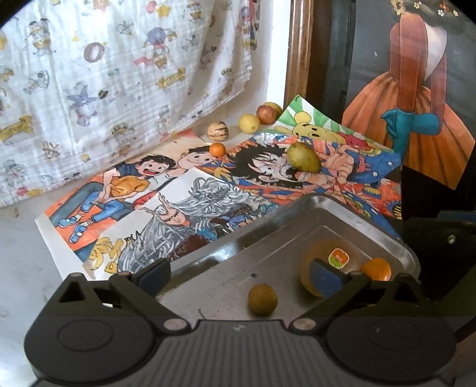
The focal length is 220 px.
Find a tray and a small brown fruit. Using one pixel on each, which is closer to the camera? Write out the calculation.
Tray: at (342, 214), depth ≈ 30.5 cm
Small brown fruit: at (262, 298), depth ≈ 18.8 cm
Compare the depths: 18.8 < 30.5
Closer: small brown fruit
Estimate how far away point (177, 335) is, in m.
0.06
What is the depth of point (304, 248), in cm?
26.1
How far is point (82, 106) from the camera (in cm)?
25.9
